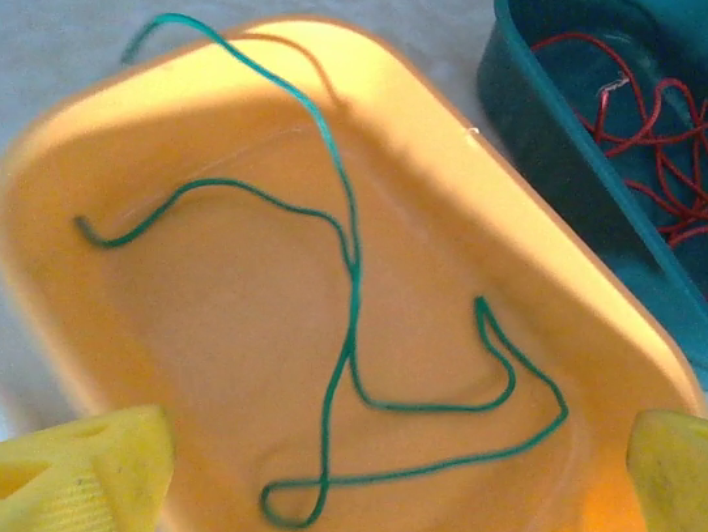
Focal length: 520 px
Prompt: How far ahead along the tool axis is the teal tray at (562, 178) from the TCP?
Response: 16.4 centimeters

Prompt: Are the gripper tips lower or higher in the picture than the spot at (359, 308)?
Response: Lower

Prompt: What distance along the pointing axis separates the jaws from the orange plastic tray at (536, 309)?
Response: 12.7 centimeters

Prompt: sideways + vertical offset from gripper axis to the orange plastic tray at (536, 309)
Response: Right 6.1 centimeters and down 5.4 centimeters

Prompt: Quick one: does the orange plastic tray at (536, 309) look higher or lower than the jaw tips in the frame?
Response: Higher

